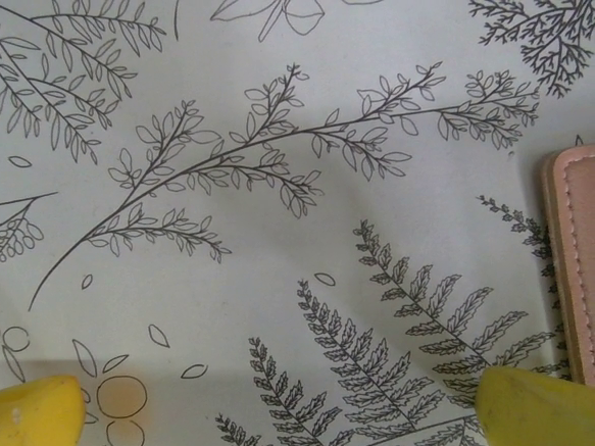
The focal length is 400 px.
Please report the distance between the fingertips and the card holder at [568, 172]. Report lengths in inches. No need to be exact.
3 inches.
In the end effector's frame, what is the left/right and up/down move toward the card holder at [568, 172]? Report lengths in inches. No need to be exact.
Right: 3 inches; up: 2 inches.
